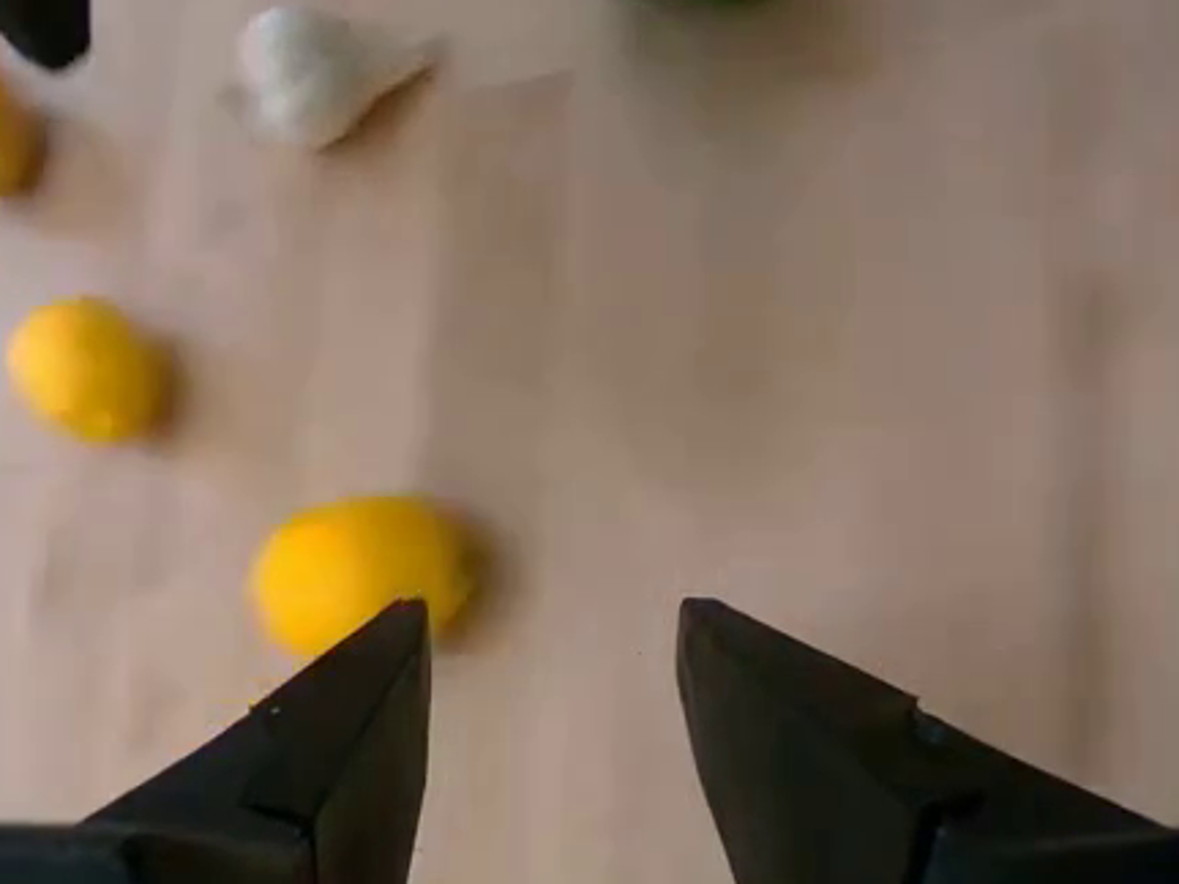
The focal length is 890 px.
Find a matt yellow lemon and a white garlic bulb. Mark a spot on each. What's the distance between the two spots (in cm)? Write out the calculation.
Matt yellow lemon: pixel (361, 555), depth ≈ 25.5 cm
White garlic bulb: pixel (323, 64), depth ≈ 30.3 cm
Gap across the image ≈ 16.7 cm
Depth gap = 30.3 − 25.5 = 4.8 cm
Total distance = √(gap across the image² + depth gap²) = √(16.7² + 4.8²) = 17.4 cm
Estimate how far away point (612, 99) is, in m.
0.288
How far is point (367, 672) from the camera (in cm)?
8.4
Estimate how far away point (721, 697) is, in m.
0.094
